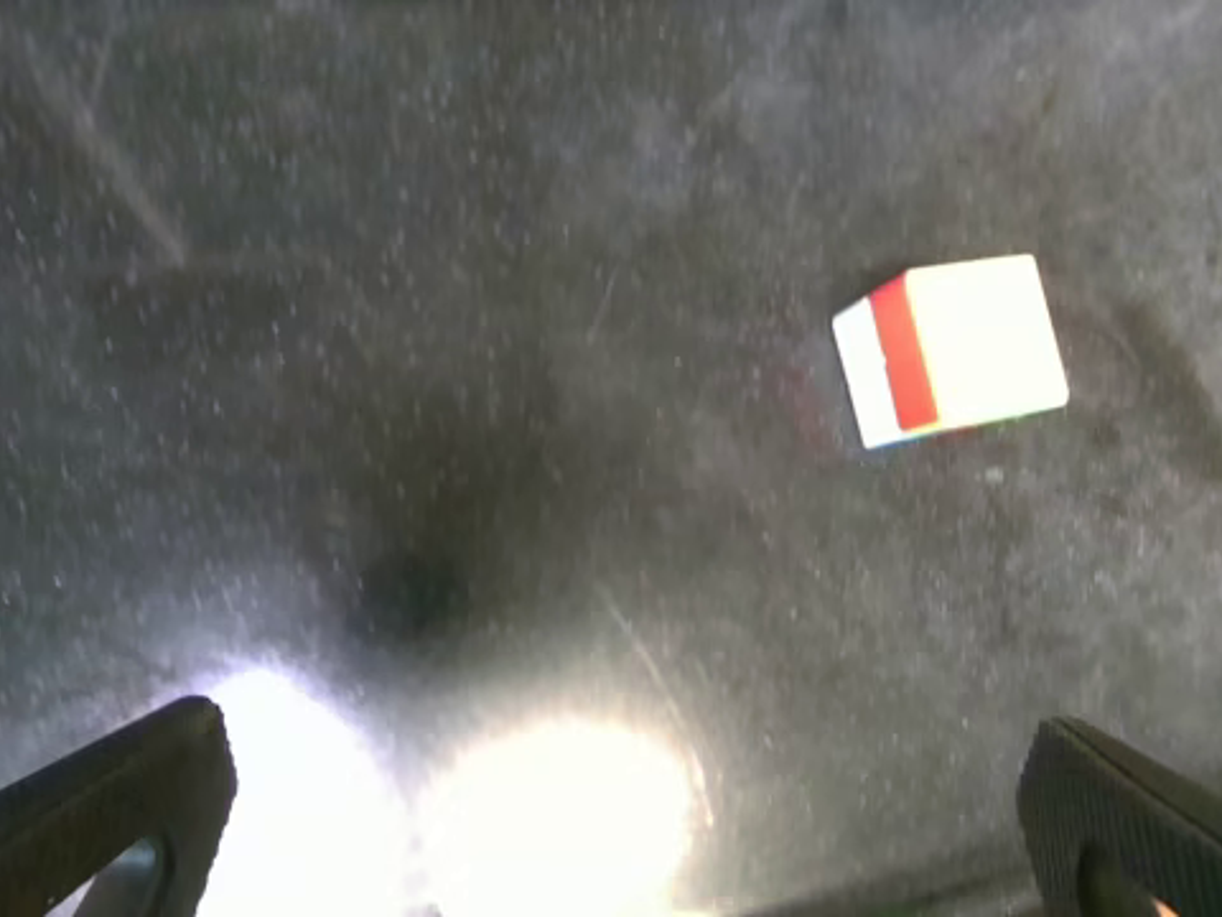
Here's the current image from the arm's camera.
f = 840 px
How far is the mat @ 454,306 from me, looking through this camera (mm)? It's about 279 mm away.
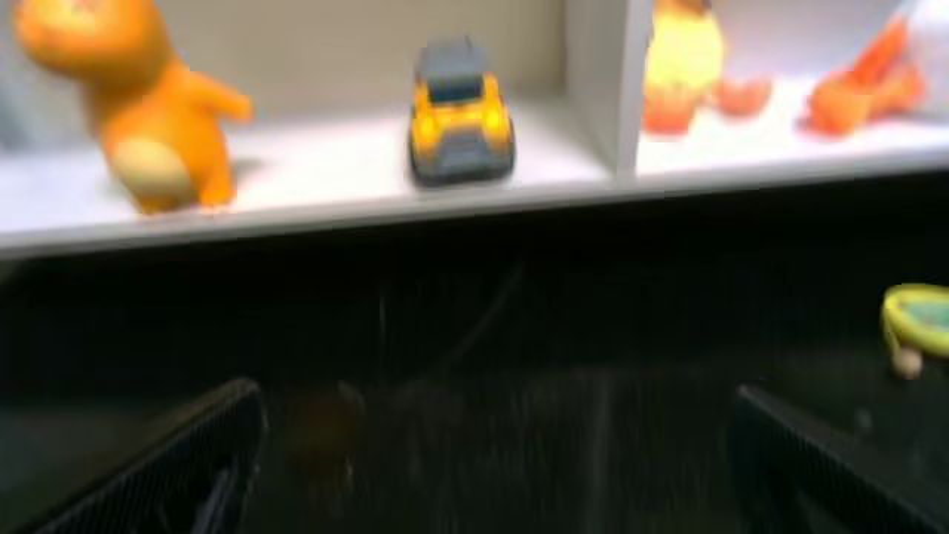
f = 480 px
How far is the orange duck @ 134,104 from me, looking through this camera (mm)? It's about 267 mm away.
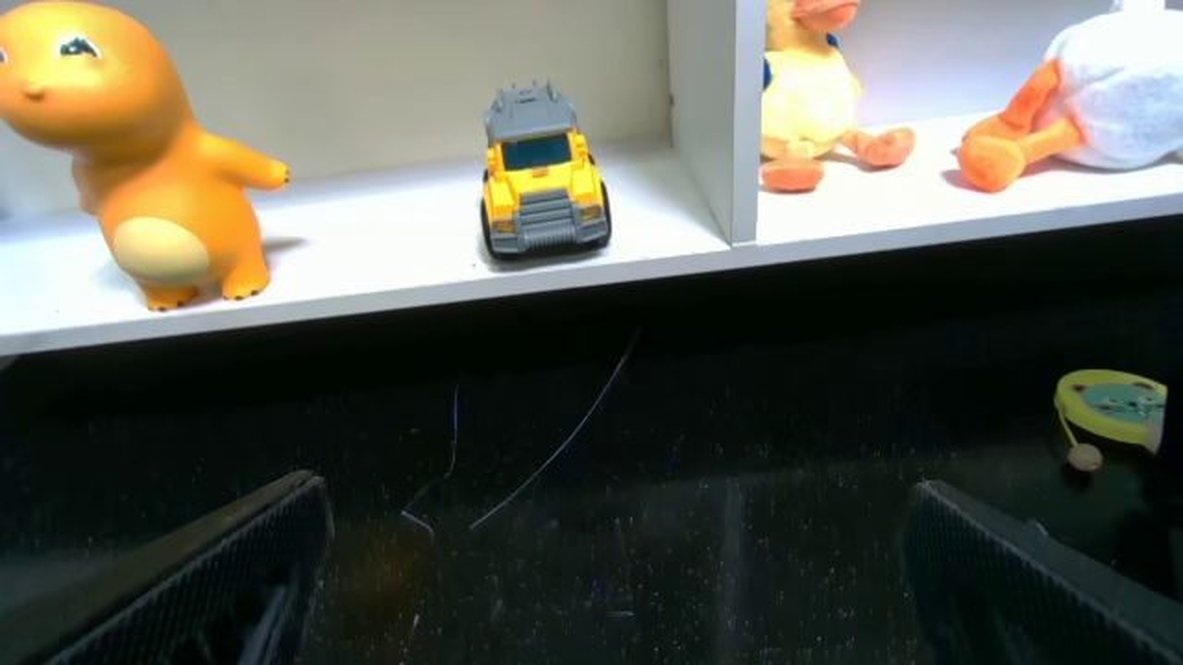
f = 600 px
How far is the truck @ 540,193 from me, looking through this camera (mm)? It's about 279 mm away.
